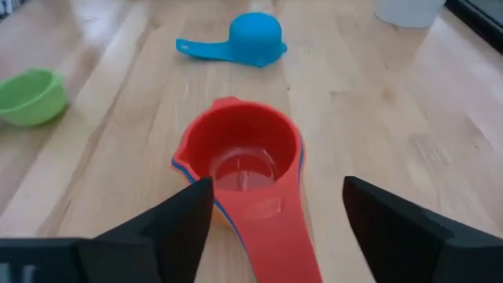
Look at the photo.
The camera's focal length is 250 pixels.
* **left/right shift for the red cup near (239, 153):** 2 cm left
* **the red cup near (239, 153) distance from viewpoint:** 20 cm
